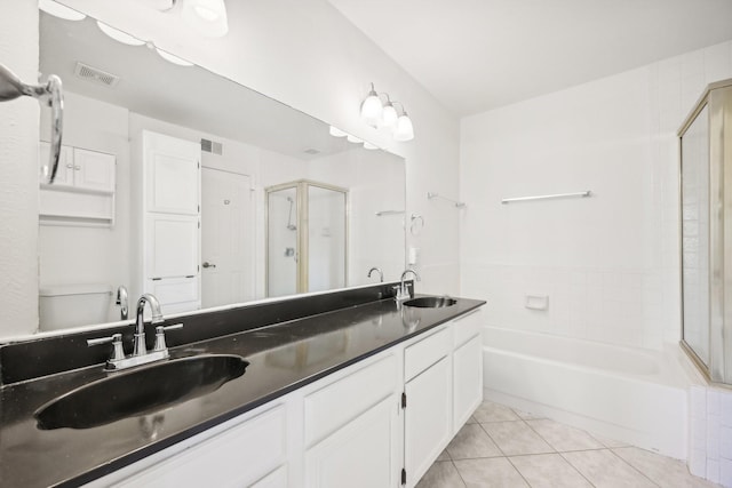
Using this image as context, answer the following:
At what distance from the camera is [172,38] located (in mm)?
1182

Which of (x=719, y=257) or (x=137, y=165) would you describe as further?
(x=719, y=257)

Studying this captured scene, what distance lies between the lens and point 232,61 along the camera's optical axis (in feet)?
4.51

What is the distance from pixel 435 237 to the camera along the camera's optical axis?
2.94 metres

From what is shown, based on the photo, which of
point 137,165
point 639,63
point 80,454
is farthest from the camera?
point 639,63

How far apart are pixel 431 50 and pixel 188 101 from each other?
1768mm

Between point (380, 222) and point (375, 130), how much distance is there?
2.12ft

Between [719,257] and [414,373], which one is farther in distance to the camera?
[719,257]

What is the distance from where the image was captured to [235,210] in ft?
4.61

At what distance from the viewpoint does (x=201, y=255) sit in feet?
4.27

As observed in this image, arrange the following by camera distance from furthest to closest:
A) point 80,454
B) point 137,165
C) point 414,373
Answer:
point 414,373 > point 137,165 > point 80,454

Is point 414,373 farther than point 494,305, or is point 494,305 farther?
point 494,305

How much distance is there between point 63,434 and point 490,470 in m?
1.95

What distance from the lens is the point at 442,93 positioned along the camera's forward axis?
2.90 meters

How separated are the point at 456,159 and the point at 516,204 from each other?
2.53 ft

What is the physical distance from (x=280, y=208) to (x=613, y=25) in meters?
2.41

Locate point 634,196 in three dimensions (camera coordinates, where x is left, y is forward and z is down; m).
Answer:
(-2.15, 2.53, -0.39)

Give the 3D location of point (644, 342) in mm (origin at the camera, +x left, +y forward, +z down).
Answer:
(-2188, 2479, 773)

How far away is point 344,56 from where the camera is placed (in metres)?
1.96

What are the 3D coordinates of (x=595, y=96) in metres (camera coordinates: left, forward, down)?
(-1.97, 2.71, -1.27)

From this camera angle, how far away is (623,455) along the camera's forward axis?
1887mm

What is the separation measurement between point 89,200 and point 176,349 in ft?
1.85

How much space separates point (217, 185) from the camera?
1350 mm
